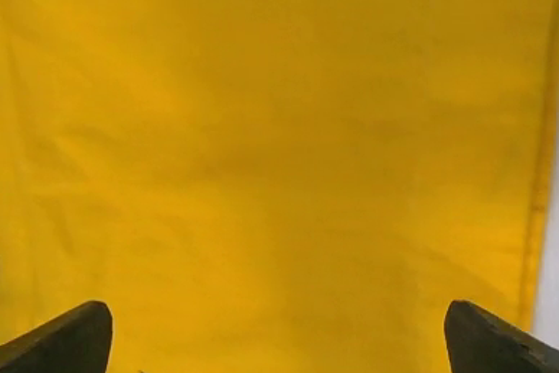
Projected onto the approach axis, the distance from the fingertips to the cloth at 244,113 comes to twelve centimetres.
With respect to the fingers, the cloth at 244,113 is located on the left.
